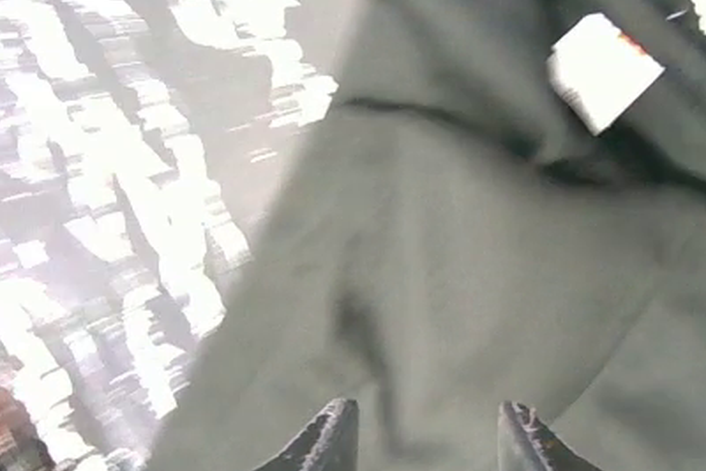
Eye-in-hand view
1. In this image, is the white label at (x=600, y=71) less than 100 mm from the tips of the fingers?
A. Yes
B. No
B.
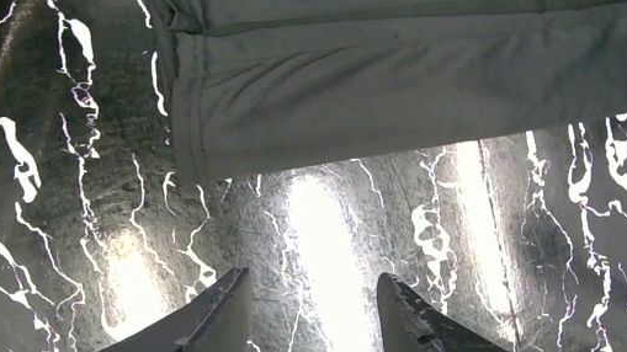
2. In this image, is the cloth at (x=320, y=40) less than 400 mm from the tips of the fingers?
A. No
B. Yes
B.
